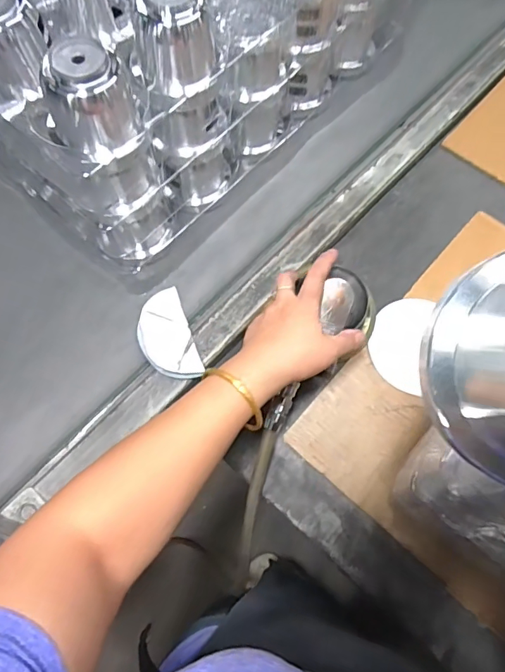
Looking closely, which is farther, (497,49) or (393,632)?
(497,49)

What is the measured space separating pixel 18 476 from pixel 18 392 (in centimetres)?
8.9

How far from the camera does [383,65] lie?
2.278 ft

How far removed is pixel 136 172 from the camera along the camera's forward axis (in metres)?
0.48

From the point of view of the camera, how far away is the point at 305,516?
1.557 ft

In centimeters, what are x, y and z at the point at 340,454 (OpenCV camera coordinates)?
(9.4, 12.6, 49.5)

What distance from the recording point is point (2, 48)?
410mm

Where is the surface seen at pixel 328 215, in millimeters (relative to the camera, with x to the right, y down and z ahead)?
(97, -155, 593)

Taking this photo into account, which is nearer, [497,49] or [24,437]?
[24,437]

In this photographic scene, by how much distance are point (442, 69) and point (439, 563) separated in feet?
2.27

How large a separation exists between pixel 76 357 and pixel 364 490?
34.5cm

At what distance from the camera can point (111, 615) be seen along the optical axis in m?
0.30

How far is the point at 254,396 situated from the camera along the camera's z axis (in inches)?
14.72

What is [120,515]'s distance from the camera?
0.30m

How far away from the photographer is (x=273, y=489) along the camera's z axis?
0.48 meters

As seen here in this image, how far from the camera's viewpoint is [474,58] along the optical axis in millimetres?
725

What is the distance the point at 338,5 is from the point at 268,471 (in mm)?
560

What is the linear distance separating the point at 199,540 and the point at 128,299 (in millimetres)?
818

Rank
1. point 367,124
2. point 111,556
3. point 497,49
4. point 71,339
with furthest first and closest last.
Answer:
1. point 497,49
2. point 367,124
3. point 71,339
4. point 111,556

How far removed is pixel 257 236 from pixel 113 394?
0.26 metres

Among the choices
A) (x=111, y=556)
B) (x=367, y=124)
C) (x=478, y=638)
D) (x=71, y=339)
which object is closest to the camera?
(x=111, y=556)

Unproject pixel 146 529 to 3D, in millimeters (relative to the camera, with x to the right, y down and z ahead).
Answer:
(-72, 131, 313)

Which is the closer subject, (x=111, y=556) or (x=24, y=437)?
(x=111, y=556)
